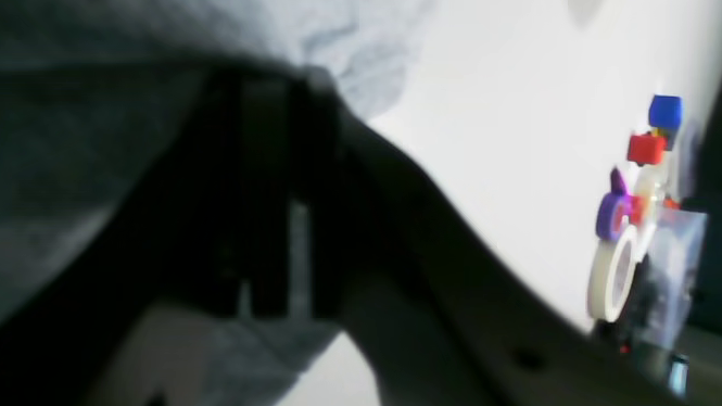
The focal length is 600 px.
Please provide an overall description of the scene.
A dark, out-of-focus gripper extends over greyish fabric that occupies the left side of the view. The fabric rests on a plain white surface. Along the right edge there is a cluster of small items, including blue and red block-like objects, a purple object and a pale ring resembling a roll of tape.

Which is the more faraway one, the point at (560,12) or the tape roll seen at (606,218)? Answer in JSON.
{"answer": "tape roll seen at (606,218)"}

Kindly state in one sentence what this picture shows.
The picture shows a close, blurred view of a dark gripper over grey cloth on a white surface, with assorted colourful small objects at the right edge.

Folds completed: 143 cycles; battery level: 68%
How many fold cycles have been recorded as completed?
A total of 143 cycles have been recorded as completed.

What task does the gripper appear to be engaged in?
The gripper appears to be handling a piece of fabric.

